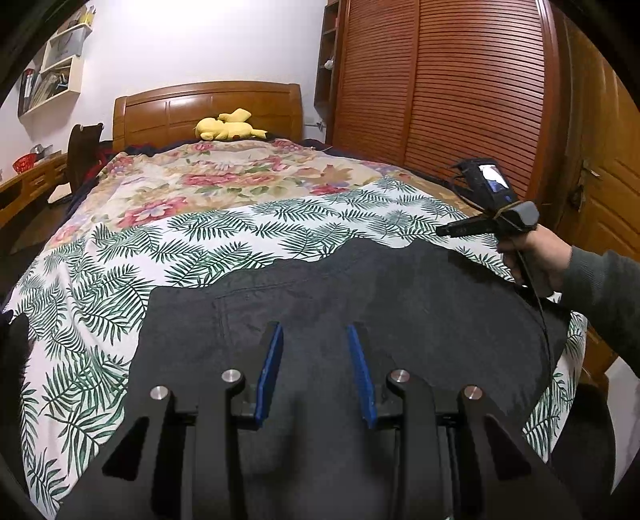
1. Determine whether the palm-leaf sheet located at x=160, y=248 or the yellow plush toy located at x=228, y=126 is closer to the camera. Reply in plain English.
Of the two, the palm-leaf sheet located at x=160, y=248 and the yellow plush toy located at x=228, y=126, the one nearest the camera is the palm-leaf sheet.
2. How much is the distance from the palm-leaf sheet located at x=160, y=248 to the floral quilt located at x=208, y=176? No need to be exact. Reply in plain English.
Between the palm-leaf sheet located at x=160, y=248 and the floral quilt located at x=208, y=176, the distance is 0.59 m.
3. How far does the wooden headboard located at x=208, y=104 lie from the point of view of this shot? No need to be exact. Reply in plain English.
The wooden headboard located at x=208, y=104 sits 1.33 m from the camera.
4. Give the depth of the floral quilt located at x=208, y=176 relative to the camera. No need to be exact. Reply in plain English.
From the lens, the floral quilt located at x=208, y=176 is about 0.87 m away.
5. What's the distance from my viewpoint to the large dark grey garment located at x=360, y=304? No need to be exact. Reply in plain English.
The range from the camera to the large dark grey garment located at x=360, y=304 is 0.26 m.
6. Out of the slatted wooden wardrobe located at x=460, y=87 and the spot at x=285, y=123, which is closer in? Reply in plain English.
In this photo, of the slatted wooden wardrobe located at x=460, y=87 and the spot at x=285, y=123, the one closer to the camera is the slatted wooden wardrobe located at x=460, y=87.
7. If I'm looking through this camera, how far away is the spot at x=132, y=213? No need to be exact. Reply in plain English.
Measured from the camera, the spot at x=132, y=213 is 0.54 m away.
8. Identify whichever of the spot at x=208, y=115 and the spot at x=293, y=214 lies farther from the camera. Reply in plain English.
Comparing the spot at x=208, y=115 with the spot at x=293, y=214, the object at greater depth is the spot at x=208, y=115.
